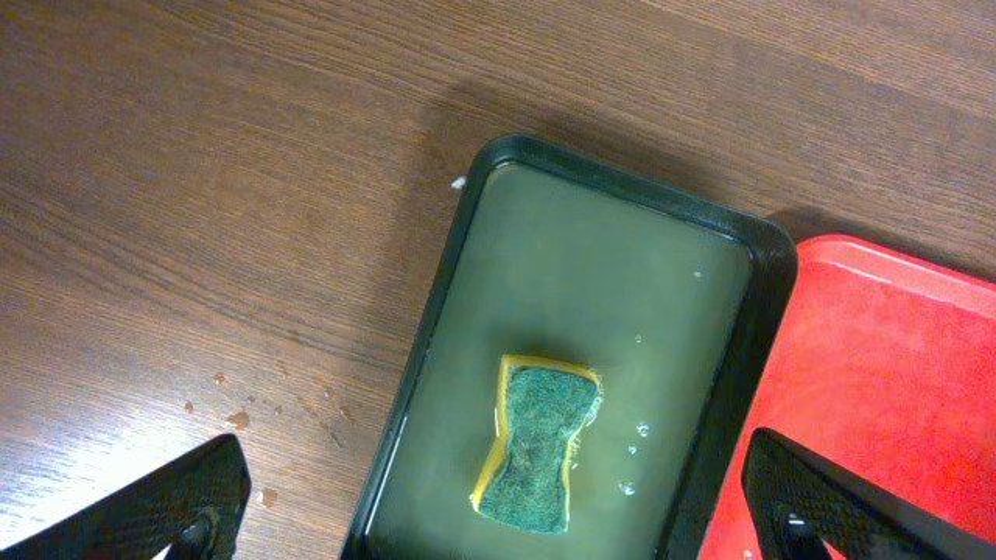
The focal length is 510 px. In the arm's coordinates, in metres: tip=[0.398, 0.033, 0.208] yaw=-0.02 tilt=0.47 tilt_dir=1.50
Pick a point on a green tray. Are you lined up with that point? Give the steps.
Green tray: at (452, 296)
Going straight down, the gripper lands at: (490, 342)
Error right in the picture ≈ -0.024 m
Error up in the picture ≈ 0.029 m
Picture right, in the arm's axes = (cos(yaw), sin(yaw)) = (cos(-0.02), sin(-0.02)) = (1.000, -0.020)
Picture up, in the arm's axes = (-sin(yaw), cos(yaw)) = (0.020, 1.000)
Move = error right × picture right + error up × picture up = -0.024 × (1.000, -0.020) + 0.029 × (0.020, 1.000) = (-0.023, 0.029) m
Goal = tip + move = (0.398, 0.033) + (-0.023, 0.029) = (0.375, 0.062) m
Length of the move = √((-0.023)² + 0.029²) = 0.037 m
Lined up (within 0.02 m)? 0.037 ≥ 0.02, so no
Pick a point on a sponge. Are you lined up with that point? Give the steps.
Sponge: at (537, 444)
Going straight down, the gripper lands at: (490, 342)
Error right in the picture ≈ 0.014 m
Error up in the picture ≈ -0.017 m
Picture right, in the arm's axes = (cos(yaw), sin(yaw)) = (cos(-0.02), sin(-0.02)) = (1.000, -0.020)
Picture up, in the arm's axes = (-sin(yaw), cos(yaw)) = (0.020, 1.000)
Move = error right × picture right + error up × picture up = 0.014 × (1.000, -0.020) + (-0.017) × (0.020, 1.000) = (0.014, -0.017) m
Goal = tip + move = (0.398, 0.033) + (0.014, -0.017) = (0.412, 0.016) m
Length of the move = √(0.014² + (-0.017)²) = 0.022 m
Lined up (within 0.02 m)? 0.022 ≥ 0.02, so no
